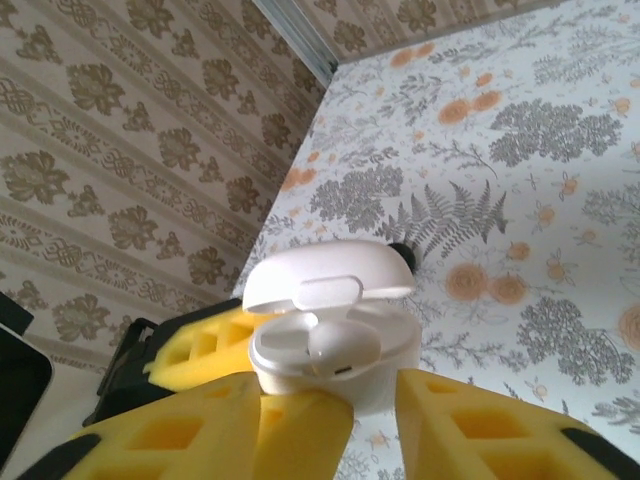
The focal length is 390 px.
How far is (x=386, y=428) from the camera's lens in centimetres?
37.1

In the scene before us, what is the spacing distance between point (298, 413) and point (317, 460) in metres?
0.01

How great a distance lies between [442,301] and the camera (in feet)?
1.30

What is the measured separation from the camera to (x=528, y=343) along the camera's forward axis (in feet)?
1.08

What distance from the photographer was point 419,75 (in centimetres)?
58.2

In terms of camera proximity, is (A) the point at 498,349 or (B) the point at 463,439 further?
(A) the point at 498,349

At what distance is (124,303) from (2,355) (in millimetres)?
507

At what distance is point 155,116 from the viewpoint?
58.1 cm

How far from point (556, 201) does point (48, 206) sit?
23.24 inches

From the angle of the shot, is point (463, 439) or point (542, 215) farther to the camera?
point (542, 215)

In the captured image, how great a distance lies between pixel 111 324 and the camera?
0.56 meters

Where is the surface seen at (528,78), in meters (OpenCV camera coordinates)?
(0.243, -0.191, 0.458)

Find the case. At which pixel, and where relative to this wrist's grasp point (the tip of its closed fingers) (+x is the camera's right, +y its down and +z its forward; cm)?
(385,375), offset (1.4, -0.2, 0.3)

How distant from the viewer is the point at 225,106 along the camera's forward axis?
0.66 meters

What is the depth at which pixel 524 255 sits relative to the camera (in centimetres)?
36.7

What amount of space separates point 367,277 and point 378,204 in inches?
16.73

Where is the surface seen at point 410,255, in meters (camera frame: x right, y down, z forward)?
(0.096, 0.017, 0.429)

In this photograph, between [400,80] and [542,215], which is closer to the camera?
[542,215]
